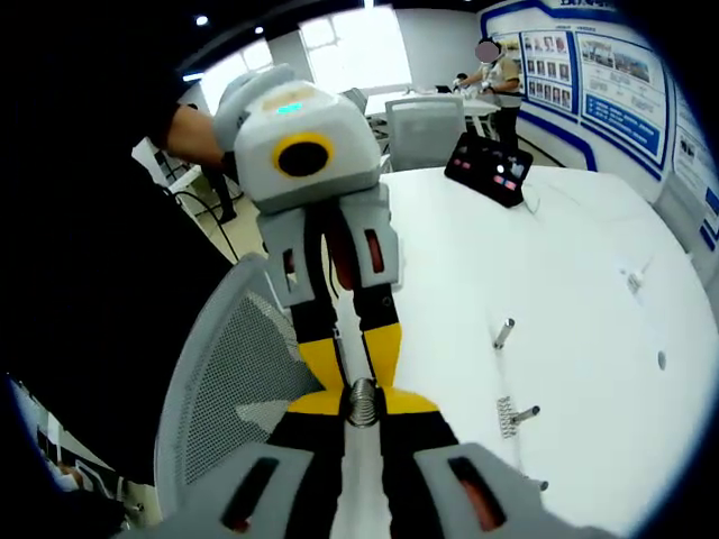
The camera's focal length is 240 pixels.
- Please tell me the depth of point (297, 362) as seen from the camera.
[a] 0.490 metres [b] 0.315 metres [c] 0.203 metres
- [b] 0.315 metres
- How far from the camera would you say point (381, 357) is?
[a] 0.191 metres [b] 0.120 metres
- [b] 0.120 metres
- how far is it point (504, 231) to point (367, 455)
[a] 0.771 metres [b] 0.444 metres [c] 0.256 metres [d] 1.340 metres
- [b] 0.444 metres
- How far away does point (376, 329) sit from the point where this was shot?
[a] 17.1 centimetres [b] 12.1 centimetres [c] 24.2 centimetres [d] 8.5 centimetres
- [b] 12.1 centimetres
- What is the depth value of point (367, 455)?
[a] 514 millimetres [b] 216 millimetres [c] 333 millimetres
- [b] 216 millimetres
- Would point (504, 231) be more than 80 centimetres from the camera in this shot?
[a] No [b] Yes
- [a] No
